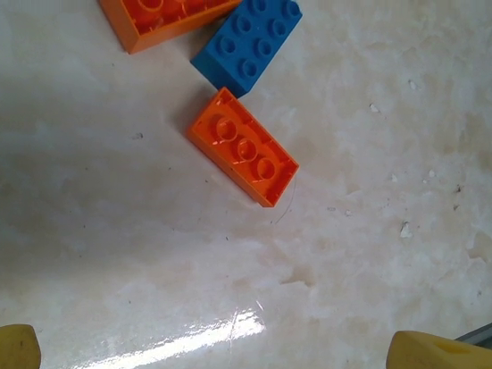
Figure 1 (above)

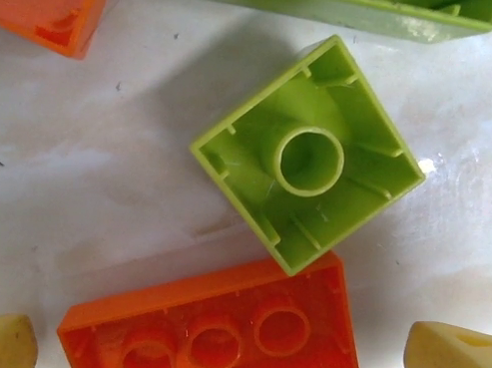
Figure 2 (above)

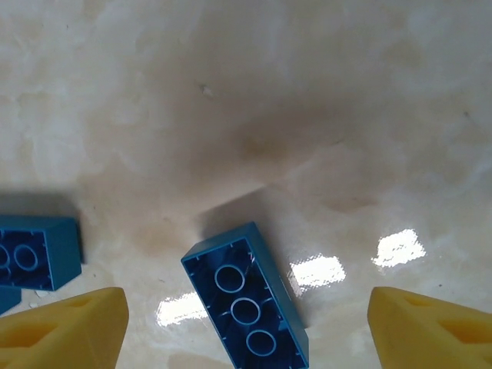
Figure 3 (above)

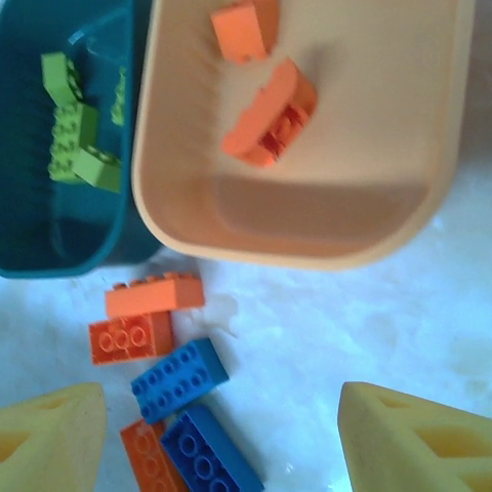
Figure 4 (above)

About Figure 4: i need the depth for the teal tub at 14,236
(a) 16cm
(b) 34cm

b

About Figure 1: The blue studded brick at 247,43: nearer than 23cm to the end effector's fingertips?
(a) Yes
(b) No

a

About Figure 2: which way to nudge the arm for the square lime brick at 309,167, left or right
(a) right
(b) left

a

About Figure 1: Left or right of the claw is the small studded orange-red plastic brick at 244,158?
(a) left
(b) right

b

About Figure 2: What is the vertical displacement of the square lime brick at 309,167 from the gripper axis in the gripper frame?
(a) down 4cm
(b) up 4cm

b

